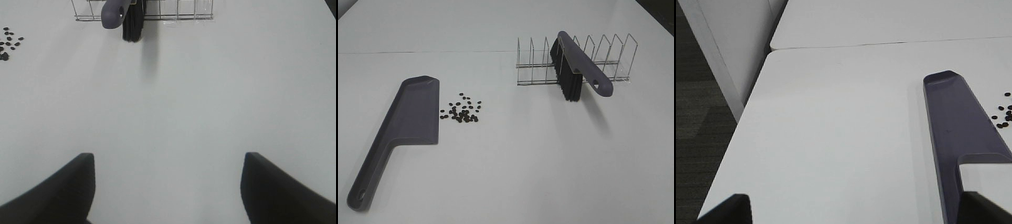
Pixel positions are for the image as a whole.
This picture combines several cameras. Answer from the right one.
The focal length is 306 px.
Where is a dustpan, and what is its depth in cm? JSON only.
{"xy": [960, 131], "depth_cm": 48.7}
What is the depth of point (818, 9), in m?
0.83
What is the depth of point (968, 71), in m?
0.60
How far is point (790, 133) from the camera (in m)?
0.52
